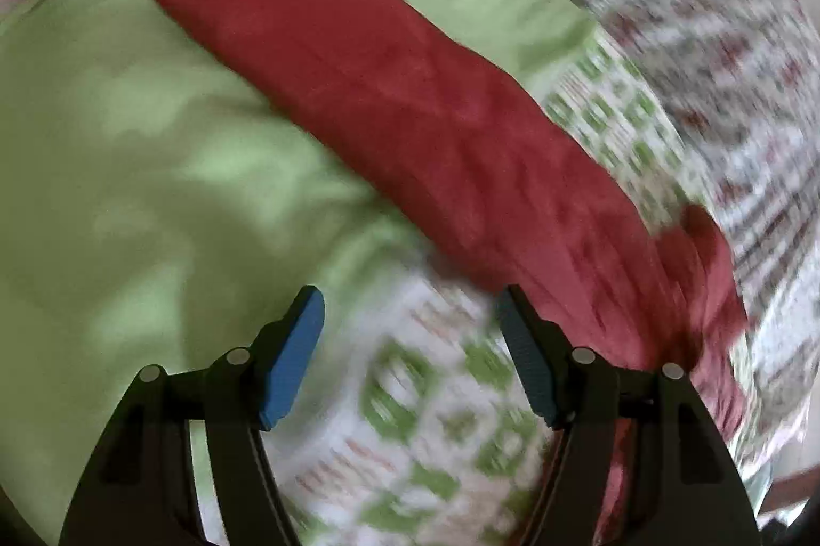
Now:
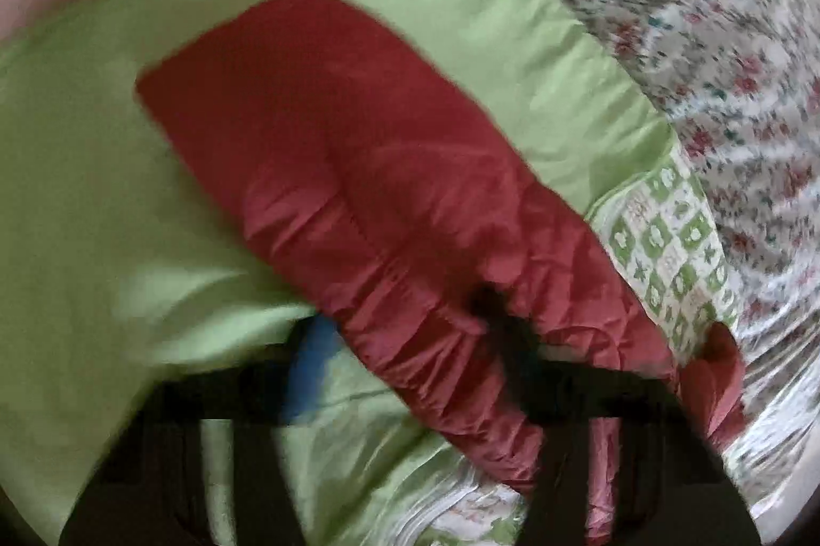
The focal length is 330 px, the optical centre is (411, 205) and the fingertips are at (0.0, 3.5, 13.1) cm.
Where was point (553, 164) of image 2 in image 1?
[478, 48]
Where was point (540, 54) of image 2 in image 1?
out of view
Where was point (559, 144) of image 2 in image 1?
[482, 33]
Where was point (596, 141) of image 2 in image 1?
[518, 31]
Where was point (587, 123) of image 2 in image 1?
[507, 17]
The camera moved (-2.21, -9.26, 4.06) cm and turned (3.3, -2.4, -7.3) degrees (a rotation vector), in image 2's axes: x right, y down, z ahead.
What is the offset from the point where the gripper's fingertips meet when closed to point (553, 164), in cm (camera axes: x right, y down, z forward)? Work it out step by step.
Same point in image 1: (478, 48)
Lens distortion: too large to triangulate
Depth by eye ≈ 23.8 cm
Right of the camera ≈ 11.1 cm
Down from the camera ≈ -3.2 cm
Offset = (right, down, depth) − fingertips = (11.1, -3.2, 23.8) − (0.0, 3.5, 13.1) = (11.1, -6.7, 10.7) cm
Is that point where the fingertips would close? no
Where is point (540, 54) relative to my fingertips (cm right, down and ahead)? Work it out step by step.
Same point in image 1: out of view, so can't triangulate
Depth by eye ≈ 26.0 cm
Right of the camera ≈ 11.8 cm
Down from the camera ≈ -13.8 cm
Offset = (right, down, depth) − fingertips = (11.8, -13.8, 26.0) − (0.0, 3.5, 13.1) = (11.8, -17.3, 12.9) cm
Is that point where the fingertips would close? no
